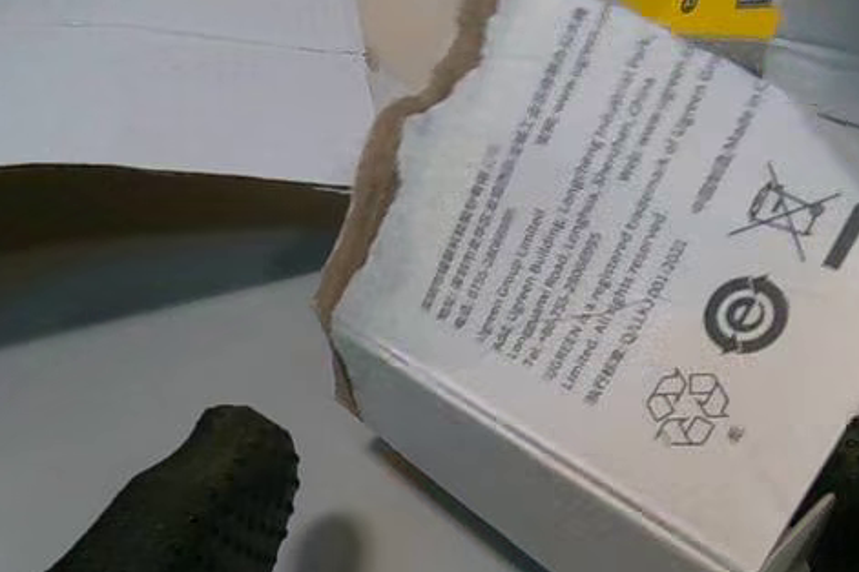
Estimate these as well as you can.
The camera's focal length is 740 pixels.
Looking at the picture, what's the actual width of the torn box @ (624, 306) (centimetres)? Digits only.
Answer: 6.1
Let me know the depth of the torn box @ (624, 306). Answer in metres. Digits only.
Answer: 0.077
